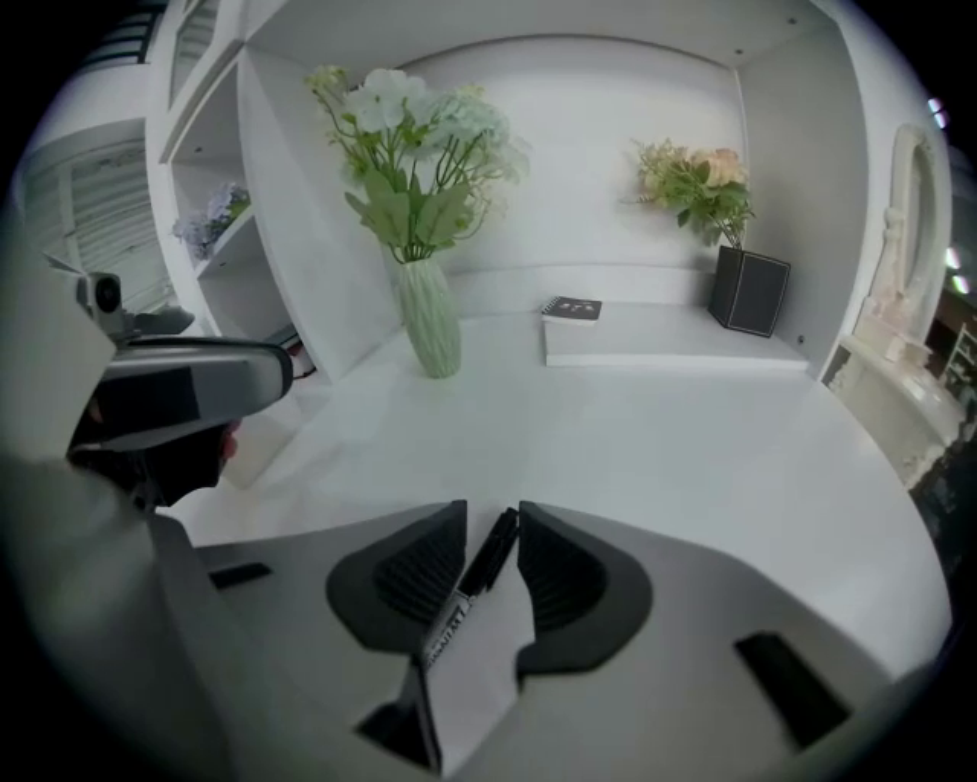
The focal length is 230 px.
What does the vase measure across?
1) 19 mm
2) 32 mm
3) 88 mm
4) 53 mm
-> 4) 53 mm
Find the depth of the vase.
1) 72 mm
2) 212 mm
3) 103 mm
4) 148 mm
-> 2) 212 mm
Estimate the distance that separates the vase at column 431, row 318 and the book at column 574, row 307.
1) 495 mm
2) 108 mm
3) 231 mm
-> 3) 231 mm
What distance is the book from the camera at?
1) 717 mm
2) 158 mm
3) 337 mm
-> 3) 337 mm
